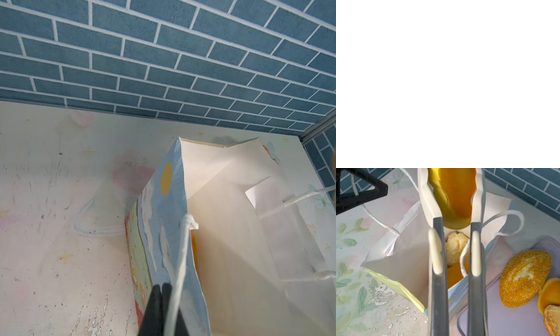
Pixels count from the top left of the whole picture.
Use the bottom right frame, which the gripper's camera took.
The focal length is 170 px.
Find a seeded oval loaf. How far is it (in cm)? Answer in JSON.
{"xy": [524, 278], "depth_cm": 41.9}
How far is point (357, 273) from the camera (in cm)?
50.8
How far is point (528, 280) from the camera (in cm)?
41.7
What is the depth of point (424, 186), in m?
0.125
